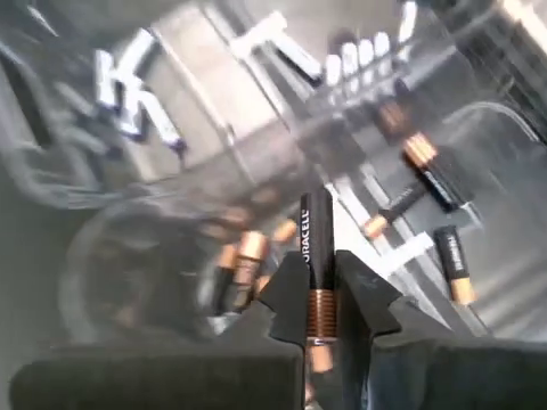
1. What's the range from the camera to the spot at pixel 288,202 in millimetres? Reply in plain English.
Close to 233 millimeters.
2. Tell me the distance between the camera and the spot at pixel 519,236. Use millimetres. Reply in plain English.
Somewhere near 211 millimeters.
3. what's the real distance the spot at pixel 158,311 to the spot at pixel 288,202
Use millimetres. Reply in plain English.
106 millimeters
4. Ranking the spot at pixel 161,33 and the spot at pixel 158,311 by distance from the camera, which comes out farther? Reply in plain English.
The spot at pixel 161,33 is farther.
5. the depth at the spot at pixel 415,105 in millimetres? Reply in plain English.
Looks like 237 millimeters.
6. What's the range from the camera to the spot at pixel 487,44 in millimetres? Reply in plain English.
About 235 millimeters from the camera.
